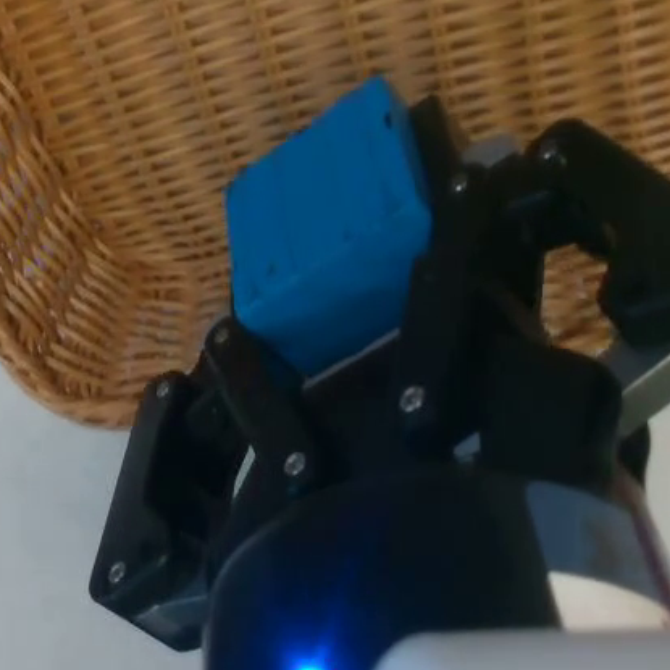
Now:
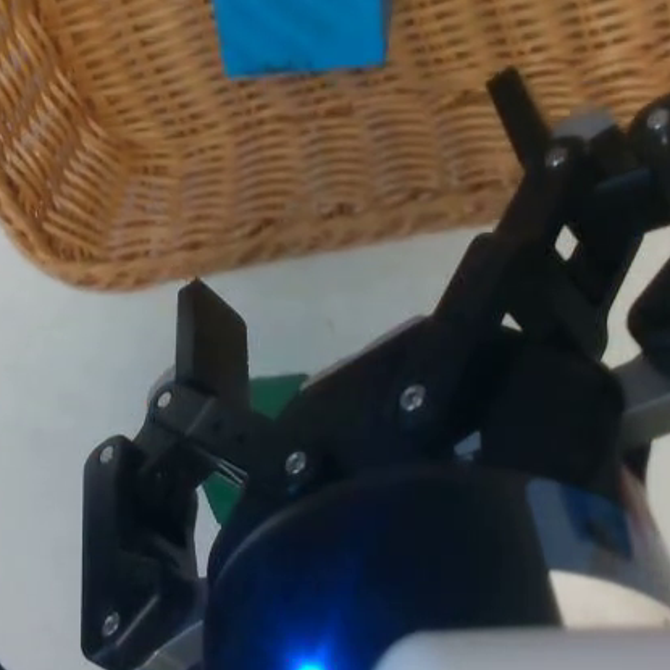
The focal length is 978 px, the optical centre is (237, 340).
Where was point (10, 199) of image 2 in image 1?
[11, 338]
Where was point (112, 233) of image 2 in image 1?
[121, 365]
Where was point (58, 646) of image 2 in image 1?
out of view
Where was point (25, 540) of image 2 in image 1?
[27, 644]
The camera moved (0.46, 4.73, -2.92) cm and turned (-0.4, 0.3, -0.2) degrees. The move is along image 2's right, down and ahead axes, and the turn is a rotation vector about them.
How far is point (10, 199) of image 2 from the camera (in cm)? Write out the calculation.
Same point in image 1: (11, 338)
Lens distortion: small
With the camera's turn undone = (11, 338) rotated by (0.4, -0.3, 0.2) degrees = (6, 330)
Parallax in y = 330 − 199 = 131 px
Pixels from centre = 330 − 340 = -10 px
Depth = (focal length × move down − pixels from centre × move ahead) ÷ parallax = (978 × 4.73 − (-10) × (-2.92)) ÷ 131 = (4625.94 − 29.2) ÷ 131 = 4596.74 ÷ 131 = 35.1 cm
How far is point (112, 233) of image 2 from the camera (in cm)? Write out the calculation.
Same point in image 1: (121, 365)
Lens distortion: small
With the camera's turn undone = (121, 365) rotated by (0.4, -0.3, 0.2) degrees = (116, 358)
Parallax in y = 358 − 233 = 125 px
Pixels from centre = 358 − 340 = 18 px
Depth = (focal length × move down − pixels from centre × move ahead) ÷ parallax = (978 × 4.73 − 18 × (-2.92)) ÷ 125 = (4625.94 − (-52.56)) ÷ 125 = 4678.5 ÷ 125 = 37.4 cm
